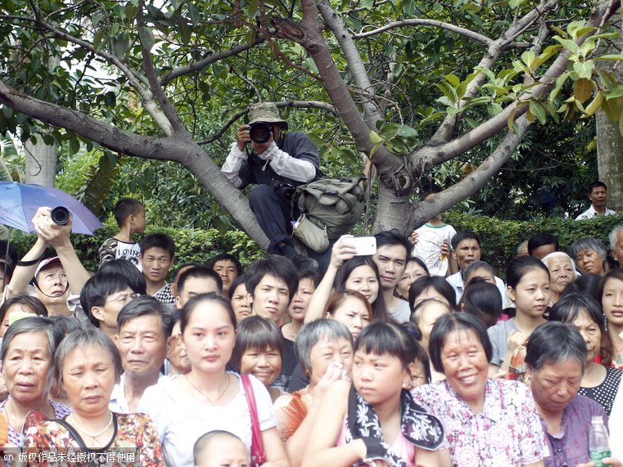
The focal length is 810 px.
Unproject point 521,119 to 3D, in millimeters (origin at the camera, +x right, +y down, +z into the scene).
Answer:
(1446, -785, 5612)

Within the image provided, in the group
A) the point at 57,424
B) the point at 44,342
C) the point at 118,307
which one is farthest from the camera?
the point at 118,307

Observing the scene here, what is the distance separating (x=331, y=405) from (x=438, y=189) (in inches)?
189

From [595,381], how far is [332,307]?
140 centimetres

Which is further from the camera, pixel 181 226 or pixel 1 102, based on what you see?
pixel 181 226

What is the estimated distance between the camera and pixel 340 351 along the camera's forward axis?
3691 millimetres

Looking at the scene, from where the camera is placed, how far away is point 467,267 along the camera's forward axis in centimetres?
620

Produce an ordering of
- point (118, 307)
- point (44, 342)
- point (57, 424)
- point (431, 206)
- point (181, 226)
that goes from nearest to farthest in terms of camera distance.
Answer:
point (57, 424), point (44, 342), point (118, 307), point (431, 206), point (181, 226)

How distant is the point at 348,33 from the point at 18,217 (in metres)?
2.56

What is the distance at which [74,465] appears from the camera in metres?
2.99

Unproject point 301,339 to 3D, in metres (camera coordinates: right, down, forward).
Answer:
(-0.05, 0.49, 3.77)

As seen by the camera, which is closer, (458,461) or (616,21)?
(458,461)

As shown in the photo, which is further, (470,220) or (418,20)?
(470,220)

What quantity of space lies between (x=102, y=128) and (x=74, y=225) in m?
0.98

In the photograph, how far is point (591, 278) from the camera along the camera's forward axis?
5593mm

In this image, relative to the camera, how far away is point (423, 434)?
3190 millimetres

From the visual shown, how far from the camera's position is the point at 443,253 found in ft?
25.1

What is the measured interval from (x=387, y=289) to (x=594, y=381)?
1519mm

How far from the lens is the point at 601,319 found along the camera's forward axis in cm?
452

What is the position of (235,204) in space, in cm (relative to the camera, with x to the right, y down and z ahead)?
(-50, -20, 537)

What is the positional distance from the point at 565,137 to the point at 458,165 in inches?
119

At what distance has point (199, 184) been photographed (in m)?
9.14

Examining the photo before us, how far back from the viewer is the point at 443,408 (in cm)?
346
